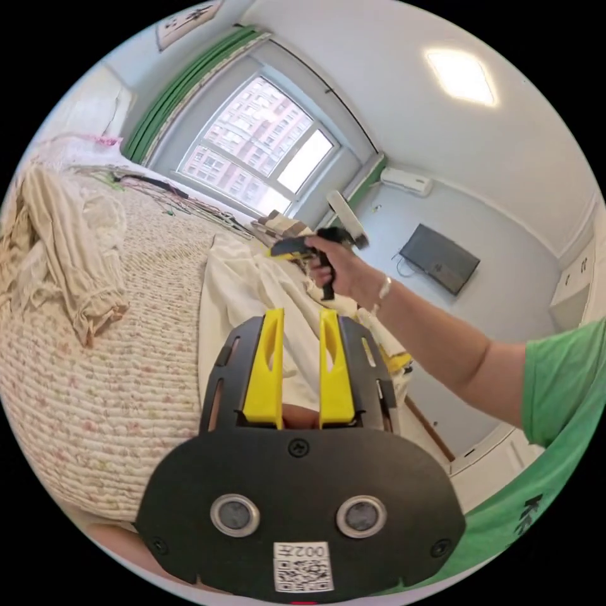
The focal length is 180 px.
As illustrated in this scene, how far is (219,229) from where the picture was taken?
87.2cm

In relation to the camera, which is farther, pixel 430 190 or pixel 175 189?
pixel 430 190

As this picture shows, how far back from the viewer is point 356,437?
48mm

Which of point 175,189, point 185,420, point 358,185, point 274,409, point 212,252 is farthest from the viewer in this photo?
point 358,185

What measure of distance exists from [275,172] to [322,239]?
3.077m

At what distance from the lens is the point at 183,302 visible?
12.58 inches

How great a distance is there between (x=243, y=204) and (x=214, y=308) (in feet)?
9.121

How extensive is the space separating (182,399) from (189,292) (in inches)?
9.92

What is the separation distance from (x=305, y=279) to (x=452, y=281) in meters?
2.103

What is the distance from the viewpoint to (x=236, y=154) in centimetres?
194.3

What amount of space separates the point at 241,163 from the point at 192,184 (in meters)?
0.799

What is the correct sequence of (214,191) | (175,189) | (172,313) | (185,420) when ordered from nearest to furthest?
(185,420)
(172,313)
(175,189)
(214,191)

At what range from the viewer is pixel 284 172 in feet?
8.231

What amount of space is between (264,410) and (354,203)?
12.252ft

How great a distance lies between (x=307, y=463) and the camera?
0.135 ft

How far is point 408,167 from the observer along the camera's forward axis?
7.896 feet

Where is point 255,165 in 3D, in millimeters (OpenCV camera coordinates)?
(-805, -2260, 2212)

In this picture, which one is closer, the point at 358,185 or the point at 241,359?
the point at 241,359

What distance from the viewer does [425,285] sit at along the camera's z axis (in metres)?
2.226

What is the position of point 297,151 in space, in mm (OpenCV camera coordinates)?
(-160, -2675, 2324)

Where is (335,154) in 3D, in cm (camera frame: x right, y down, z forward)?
(53.8, -287.1, 255.4)

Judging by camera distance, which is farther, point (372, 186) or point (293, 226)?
point (372, 186)

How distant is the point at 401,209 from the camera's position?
256.1 centimetres
